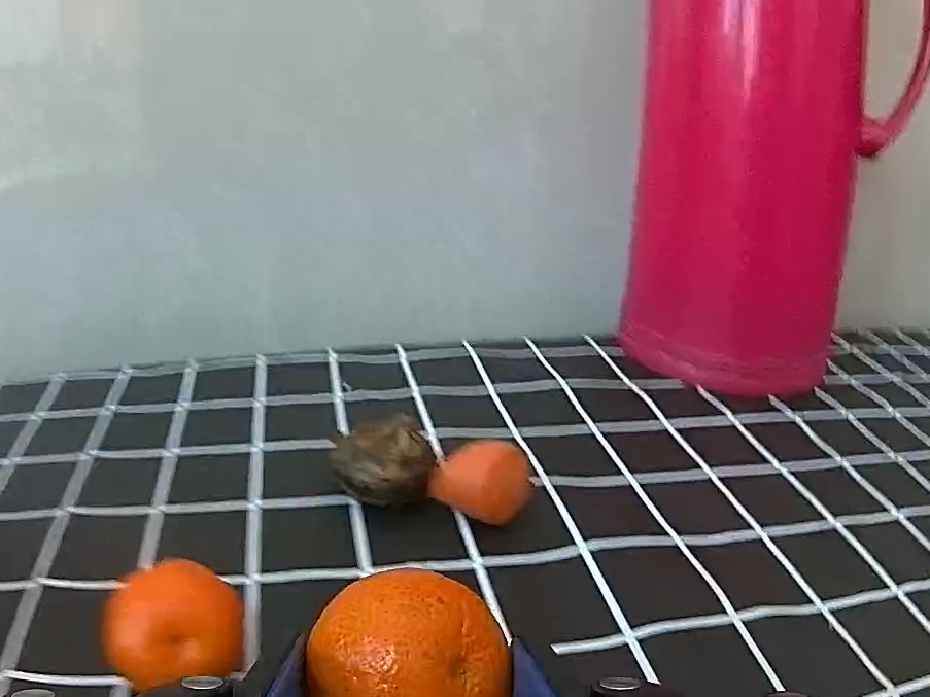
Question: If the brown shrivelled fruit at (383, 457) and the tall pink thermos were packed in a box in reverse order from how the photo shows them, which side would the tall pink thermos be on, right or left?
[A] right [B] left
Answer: B

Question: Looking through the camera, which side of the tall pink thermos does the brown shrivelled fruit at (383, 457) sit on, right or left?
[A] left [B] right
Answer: A

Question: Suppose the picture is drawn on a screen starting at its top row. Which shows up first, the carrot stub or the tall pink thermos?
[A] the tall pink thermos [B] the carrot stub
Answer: A

